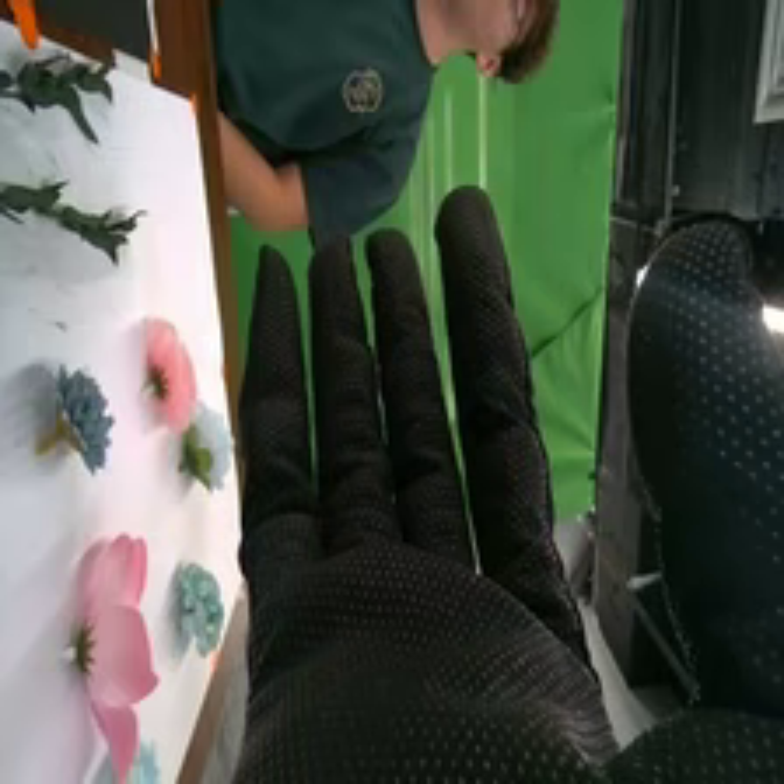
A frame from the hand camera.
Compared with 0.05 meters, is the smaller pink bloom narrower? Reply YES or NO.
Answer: YES
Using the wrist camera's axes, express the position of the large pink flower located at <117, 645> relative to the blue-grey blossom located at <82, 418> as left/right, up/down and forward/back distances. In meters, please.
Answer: right: 0.01, then down: 0.07, then forward: 0.01
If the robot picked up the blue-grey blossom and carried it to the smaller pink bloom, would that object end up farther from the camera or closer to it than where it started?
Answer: farther
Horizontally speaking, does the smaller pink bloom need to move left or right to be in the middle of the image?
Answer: right
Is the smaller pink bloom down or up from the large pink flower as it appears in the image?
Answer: up
